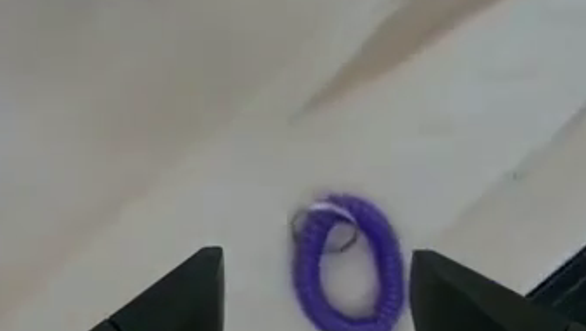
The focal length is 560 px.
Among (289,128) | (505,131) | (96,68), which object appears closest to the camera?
(96,68)

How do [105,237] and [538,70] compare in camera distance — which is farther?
[538,70]

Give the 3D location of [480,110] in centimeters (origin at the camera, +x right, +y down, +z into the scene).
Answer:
(6.8, -2.0, 21.0)

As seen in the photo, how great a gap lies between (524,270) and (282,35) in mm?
140

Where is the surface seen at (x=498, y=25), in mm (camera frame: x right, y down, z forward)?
(72, -49, 202)

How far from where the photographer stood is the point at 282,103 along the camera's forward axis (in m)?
0.192

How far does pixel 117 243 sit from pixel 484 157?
138 mm

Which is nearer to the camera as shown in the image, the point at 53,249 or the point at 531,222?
the point at 53,249

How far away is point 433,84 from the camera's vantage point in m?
0.203

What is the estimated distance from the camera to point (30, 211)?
181mm

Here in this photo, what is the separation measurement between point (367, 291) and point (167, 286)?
148 millimetres

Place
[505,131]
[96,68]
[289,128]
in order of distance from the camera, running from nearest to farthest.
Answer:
[96,68] → [289,128] → [505,131]

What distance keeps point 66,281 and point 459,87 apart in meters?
0.155

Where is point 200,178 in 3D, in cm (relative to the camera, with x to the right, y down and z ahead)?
(-3.2, 0.5, 19.2)

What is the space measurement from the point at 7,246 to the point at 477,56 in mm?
175

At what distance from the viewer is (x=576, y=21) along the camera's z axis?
209mm

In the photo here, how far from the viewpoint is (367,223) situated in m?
0.210

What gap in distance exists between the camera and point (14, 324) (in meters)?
0.191

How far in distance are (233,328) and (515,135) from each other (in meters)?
0.129

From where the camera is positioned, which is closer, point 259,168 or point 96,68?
point 96,68

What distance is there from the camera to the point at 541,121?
8.56 inches

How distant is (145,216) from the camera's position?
191mm

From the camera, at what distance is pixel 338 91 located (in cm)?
19.5
